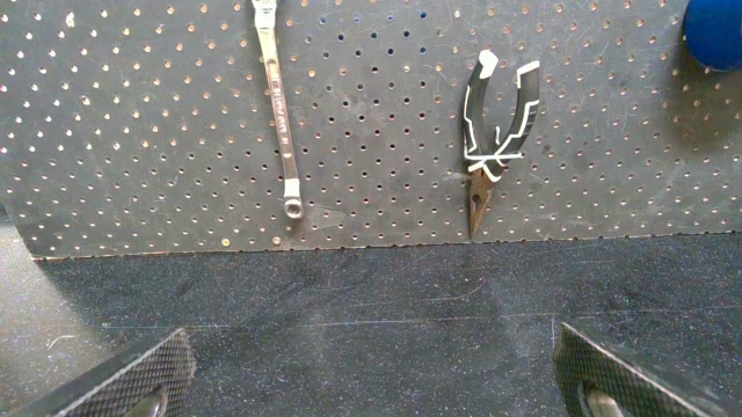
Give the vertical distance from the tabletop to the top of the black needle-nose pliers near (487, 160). 171 millimeters
